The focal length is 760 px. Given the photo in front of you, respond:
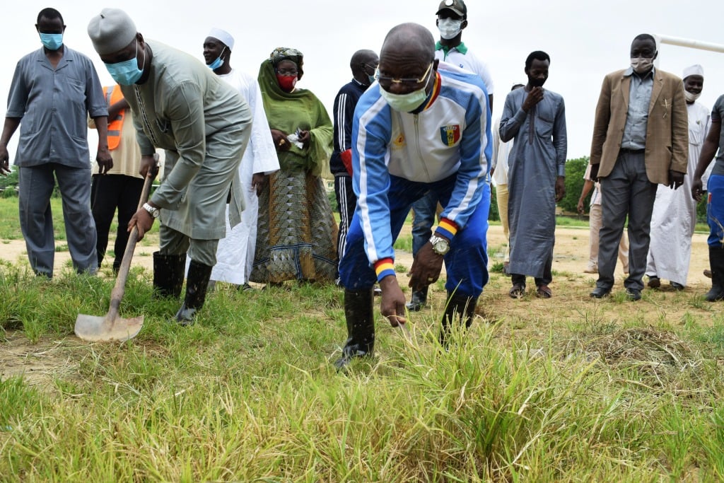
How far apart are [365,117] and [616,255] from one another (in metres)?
3.94

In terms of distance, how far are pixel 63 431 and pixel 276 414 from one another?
0.65 meters

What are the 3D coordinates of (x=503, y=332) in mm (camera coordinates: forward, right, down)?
(4562, 849, 549)

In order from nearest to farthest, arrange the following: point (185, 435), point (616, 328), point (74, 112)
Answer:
point (185, 435), point (616, 328), point (74, 112)

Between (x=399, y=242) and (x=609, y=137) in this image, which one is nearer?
(x=609, y=137)

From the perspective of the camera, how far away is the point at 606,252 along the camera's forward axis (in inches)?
252

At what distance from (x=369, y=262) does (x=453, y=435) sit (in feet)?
4.06

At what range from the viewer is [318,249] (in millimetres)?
6469

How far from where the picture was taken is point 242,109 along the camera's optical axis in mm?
4648

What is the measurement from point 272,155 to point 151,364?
119 inches

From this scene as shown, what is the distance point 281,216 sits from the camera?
634 cm

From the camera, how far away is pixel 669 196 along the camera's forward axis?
24.8 ft

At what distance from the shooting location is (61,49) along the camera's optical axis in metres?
5.86

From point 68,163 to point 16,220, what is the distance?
7706 millimetres

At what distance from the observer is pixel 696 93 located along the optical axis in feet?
26.6

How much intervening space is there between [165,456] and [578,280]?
645cm

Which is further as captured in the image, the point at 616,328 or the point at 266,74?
the point at 266,74

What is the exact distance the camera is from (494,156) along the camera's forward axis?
8.45m

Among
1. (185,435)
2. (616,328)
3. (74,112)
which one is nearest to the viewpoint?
(185,435)

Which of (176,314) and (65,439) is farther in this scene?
(176,314)

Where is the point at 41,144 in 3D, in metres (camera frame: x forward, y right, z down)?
(5.68, -2.40, -0.73)

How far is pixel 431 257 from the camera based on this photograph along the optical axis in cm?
323

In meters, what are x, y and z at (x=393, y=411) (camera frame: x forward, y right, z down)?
(2.39, 0.10, 0.54)
